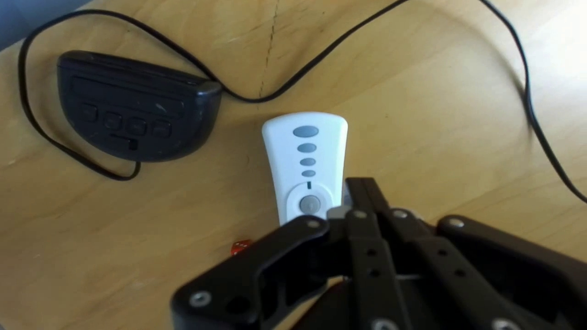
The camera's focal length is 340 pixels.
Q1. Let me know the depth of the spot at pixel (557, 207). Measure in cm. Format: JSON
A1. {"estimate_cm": 28.8}

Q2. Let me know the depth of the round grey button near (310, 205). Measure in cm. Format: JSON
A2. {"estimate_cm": 24.3}

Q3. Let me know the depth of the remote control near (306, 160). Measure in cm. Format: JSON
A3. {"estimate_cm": 23.7}

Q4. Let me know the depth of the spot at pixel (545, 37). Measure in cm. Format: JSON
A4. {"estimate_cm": 25.6}

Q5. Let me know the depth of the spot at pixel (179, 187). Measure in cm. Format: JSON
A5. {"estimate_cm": 26.7}

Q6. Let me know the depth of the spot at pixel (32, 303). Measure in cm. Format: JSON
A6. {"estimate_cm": 28.1}

